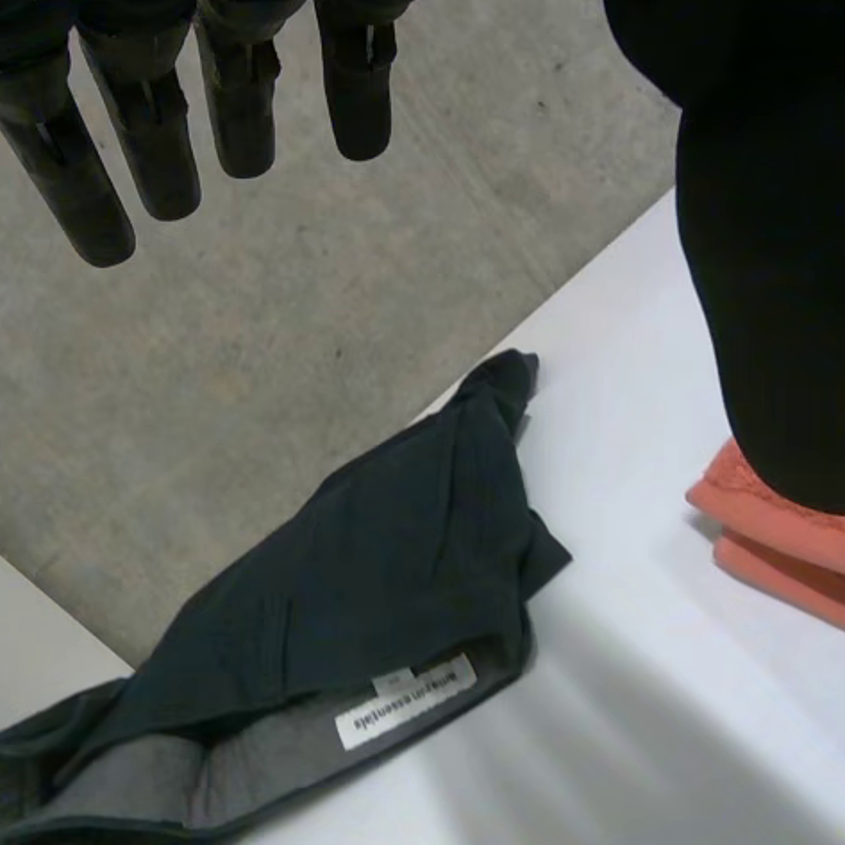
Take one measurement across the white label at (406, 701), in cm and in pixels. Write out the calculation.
Actual size ≈ 7.2 cm
Endpoints: (340, 736), (471, 667)
Size in the image = √((471 - 340)² + (736 - 667)²) = 148 px
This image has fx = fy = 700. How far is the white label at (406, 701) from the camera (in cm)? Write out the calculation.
Distance = focal length × actual size / size in the image = 700 × 7.2 / 148 = 34.1 cm
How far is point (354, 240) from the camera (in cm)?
66.7
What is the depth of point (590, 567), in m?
0.34
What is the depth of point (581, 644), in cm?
30.8
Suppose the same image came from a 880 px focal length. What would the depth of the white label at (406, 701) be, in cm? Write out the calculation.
Distance = focal length × actual size / size in the image = 880 × 7.2 / 148 = 42.8 cm
